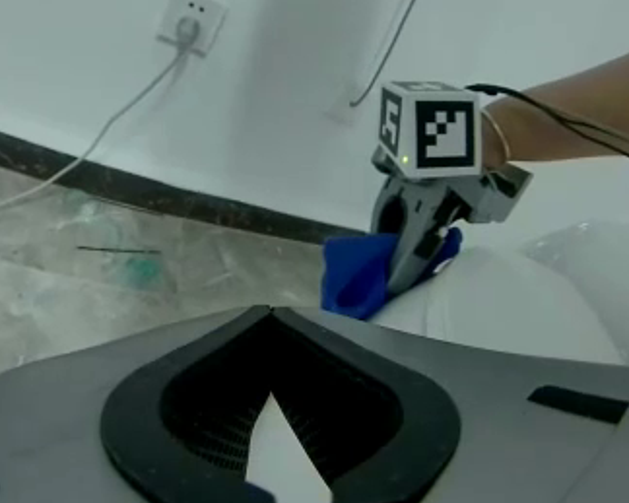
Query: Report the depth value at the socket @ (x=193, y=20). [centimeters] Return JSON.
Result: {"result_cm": 31.6}
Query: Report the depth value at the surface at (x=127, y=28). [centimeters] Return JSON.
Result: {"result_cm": 28.8}
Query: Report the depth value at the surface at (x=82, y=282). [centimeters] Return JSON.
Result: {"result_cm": 41.4}
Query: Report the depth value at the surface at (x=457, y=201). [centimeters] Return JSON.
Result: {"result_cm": 23.7}
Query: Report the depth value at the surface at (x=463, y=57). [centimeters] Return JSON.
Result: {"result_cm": 52.0}
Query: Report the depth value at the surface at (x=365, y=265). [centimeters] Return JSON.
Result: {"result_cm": 28.3}
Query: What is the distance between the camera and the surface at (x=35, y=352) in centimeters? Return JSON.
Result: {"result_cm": 32.0}
